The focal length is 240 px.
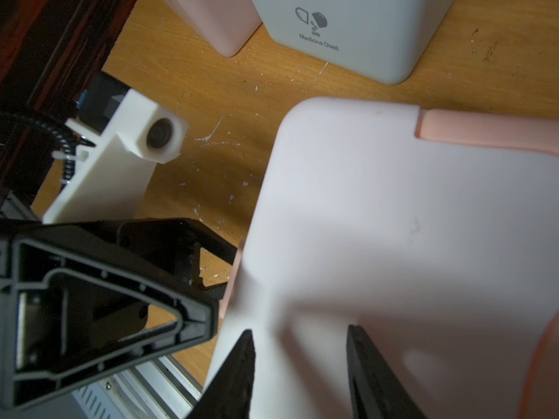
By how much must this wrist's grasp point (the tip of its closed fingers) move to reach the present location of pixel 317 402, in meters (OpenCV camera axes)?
(0.008, 0.024, 0.000)

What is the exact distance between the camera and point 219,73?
1.196 ft

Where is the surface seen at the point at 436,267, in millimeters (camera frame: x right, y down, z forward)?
(61, 21, 87)

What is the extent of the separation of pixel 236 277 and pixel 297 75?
0.280 m

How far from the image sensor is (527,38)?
8.48 inches

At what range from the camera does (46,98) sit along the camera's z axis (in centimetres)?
50.7

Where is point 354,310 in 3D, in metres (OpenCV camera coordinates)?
(0.032, 0.039, 0.096)

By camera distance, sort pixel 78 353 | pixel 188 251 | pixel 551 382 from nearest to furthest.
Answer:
pixel 551 382
pixel 78 353
pixel 188 251

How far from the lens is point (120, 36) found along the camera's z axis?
0.480 m

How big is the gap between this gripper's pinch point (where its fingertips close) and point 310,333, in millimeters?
8

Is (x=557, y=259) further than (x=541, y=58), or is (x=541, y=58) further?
(x=541, y=58)

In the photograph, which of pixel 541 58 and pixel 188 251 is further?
pixel 541 58

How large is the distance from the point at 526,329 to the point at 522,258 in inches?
0.87

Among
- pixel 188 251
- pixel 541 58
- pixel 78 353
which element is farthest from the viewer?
pixel 541 58

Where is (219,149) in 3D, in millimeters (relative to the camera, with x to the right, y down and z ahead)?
(-82, -80, 339)

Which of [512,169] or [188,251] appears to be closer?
[512,169]

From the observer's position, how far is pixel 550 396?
0.069 metres

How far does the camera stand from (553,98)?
0.199 meters

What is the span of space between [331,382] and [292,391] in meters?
0.017

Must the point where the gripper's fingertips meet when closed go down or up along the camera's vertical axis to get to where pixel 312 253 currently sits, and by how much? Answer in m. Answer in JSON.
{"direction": "up", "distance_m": 0.031}

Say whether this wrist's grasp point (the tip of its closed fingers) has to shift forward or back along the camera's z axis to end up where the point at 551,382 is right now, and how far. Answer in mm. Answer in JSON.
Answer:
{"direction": "back", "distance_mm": 26}

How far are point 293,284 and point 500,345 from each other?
0.254 ft

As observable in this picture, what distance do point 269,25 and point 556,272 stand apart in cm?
34.7

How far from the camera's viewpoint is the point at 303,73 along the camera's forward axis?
1.012 ft

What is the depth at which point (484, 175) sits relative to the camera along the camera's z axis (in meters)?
0.085

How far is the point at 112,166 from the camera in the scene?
13.2 centimetres

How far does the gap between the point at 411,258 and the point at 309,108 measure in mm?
82
